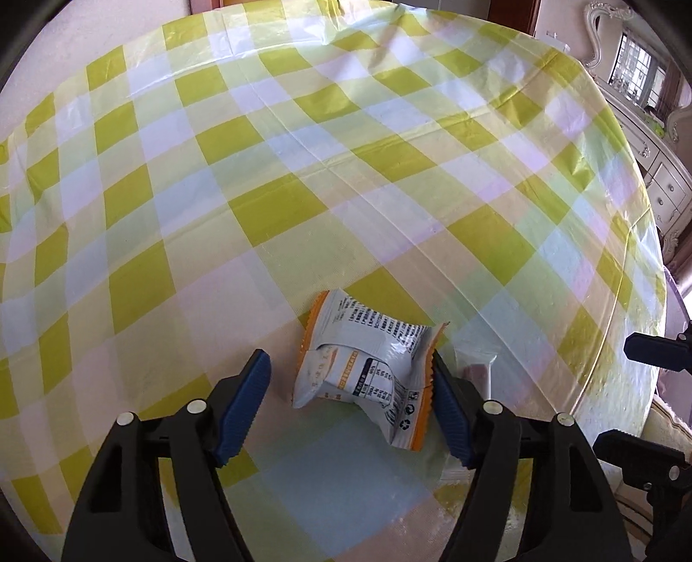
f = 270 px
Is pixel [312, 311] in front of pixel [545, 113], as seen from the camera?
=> yes
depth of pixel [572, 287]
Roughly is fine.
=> Pixel [572, 287] sits about 0.15 meters away.
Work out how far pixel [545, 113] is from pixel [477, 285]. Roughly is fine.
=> approx 0.30 meters
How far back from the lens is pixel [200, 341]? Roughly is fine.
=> Approximately 0.13 meters.
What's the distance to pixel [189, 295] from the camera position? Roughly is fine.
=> Roughly 0.14 meters.
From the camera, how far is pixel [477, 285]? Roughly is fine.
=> 0.15 meters.
